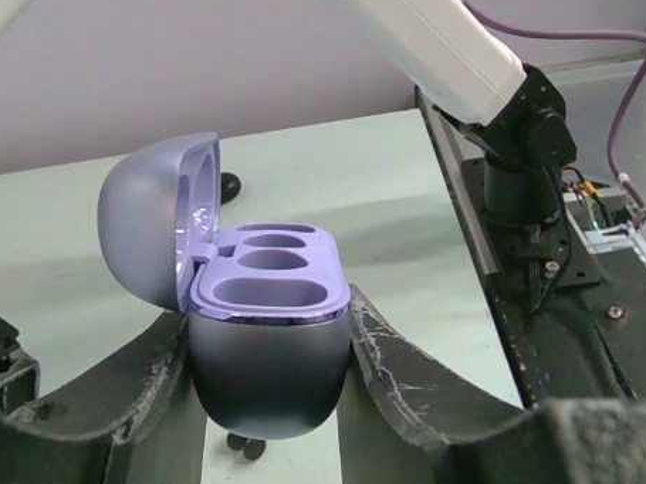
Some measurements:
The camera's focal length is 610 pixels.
[INFO] pixel <425, 71> depth value: 40 cm
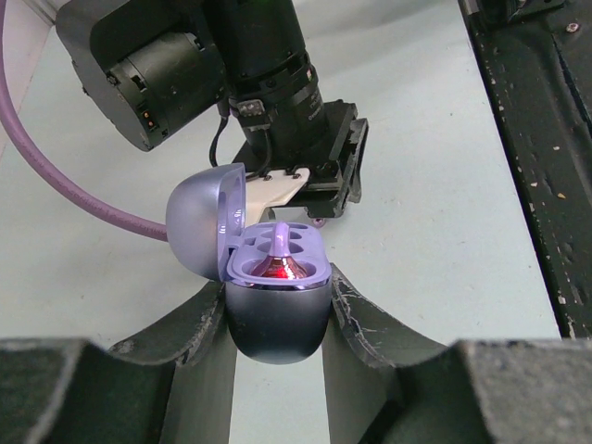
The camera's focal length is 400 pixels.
[INFO] pixel <551, 202> depth value: 32 cm
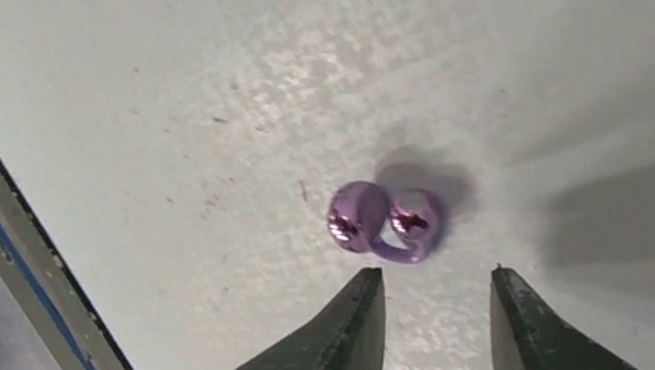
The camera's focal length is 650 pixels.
[INFO] pixel <196, 103> depth value: 22 cm
